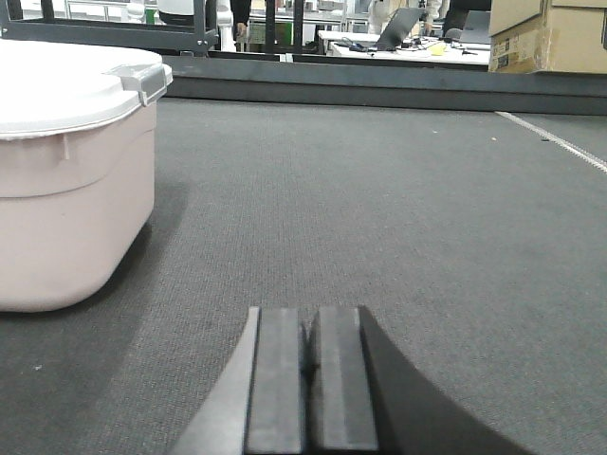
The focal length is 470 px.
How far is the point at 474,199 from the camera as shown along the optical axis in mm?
560

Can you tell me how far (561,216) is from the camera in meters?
0.521

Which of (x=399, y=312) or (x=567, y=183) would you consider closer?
(x=399, y=312)

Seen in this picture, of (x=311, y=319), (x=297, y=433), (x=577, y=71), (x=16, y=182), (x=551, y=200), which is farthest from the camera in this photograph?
(x=577, y=71)

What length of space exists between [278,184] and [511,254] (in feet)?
0.900

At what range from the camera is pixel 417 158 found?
702 mm

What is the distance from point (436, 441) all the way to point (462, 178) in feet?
1.961

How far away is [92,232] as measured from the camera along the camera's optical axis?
312mm

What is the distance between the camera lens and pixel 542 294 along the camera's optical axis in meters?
0.380

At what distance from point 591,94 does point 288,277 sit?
98.2 cm

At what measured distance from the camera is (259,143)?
744 millimetres

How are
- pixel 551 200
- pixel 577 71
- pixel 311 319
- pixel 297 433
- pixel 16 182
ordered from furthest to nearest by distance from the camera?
pixel 577 71 > pixel 551 200 > pixel 311 319 > pixel 16 182 > pixel 297 433

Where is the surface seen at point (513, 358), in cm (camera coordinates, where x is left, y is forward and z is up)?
(-13.6, 30.9, -9.5)

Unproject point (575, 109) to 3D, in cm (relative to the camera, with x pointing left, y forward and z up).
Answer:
(-60.6, 106.4, 22.8)

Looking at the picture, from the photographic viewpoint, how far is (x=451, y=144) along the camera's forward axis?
781mm

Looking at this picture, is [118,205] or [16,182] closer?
[16,182]

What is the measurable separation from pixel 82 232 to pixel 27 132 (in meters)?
0.081

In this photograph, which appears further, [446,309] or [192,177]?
[192,177]

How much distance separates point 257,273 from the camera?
15.24 inches

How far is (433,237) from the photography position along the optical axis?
1.523ft

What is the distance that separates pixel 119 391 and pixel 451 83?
3.154ft

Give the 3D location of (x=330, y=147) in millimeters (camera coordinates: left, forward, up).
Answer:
(-44, 741, 101)

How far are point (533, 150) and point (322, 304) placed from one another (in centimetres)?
56.4
